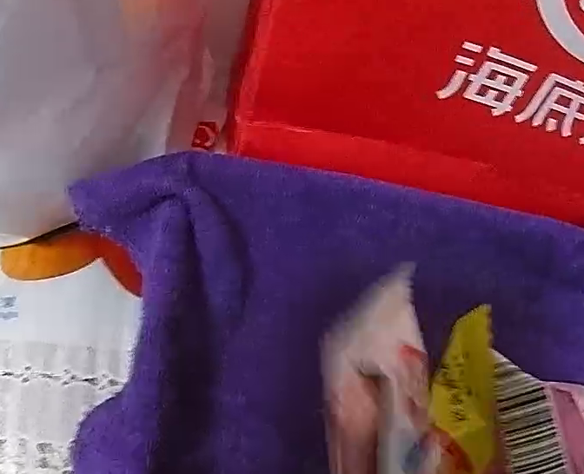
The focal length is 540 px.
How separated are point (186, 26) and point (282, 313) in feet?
0.389

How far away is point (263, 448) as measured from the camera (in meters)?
0.162

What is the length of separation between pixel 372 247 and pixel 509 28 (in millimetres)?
101

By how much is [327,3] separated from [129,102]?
0.074 metres

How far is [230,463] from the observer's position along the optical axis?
0.511 feet

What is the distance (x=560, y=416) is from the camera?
0.108 meters

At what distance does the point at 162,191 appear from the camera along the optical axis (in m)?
0.177

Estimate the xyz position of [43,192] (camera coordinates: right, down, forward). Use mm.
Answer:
(-87, -20, 174)

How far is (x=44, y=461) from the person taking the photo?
0.478 ft

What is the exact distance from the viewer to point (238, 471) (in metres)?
0.155

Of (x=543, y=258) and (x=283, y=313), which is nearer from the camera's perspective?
(x=283, y=313)

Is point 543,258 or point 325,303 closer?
point 325,303

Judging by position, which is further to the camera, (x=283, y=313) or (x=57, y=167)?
(x=283, y=313)

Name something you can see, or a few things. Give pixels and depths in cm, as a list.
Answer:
- purple towel [244, 318]: 19.2 cm
- pink barcode packet [544, 448]: 10.5 cm

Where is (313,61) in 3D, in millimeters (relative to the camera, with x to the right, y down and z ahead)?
(5, -60, 175)

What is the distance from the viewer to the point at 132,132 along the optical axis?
0.619 feet

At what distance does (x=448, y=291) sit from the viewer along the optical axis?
0.720 ft

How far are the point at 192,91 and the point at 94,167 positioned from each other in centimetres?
6.0
